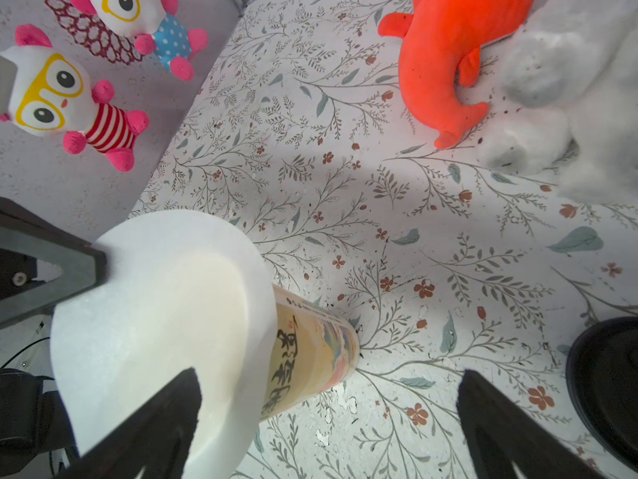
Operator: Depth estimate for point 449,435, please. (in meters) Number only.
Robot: 0.210
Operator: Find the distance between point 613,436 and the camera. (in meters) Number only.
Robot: 0.161
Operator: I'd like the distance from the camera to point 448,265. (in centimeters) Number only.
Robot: 24.8
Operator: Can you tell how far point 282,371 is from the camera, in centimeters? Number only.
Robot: 13.5
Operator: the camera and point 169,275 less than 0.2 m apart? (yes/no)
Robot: Yes.
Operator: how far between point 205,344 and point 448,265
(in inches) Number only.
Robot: 8.5
